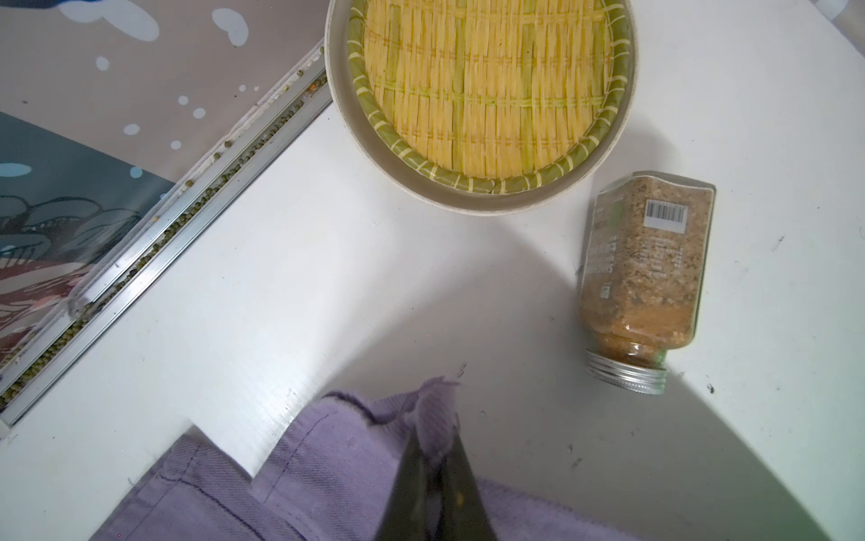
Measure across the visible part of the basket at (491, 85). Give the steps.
True size: about 16.9 cm
Edges: (357, 97), (626, 97)
Apparent size = 626 - 357 = 269 px
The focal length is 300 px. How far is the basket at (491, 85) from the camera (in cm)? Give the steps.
Distance = focal length * true size / apparent size = 300 * 16.9 / 269 = 18.8 cm
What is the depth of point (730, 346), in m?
0.216
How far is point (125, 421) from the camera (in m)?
0.197
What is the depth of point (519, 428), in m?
0.207
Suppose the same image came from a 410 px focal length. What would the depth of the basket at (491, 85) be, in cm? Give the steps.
Distance = focal length * true size / apparent size = 410 * 16.9 / 269 = 25.8 cm
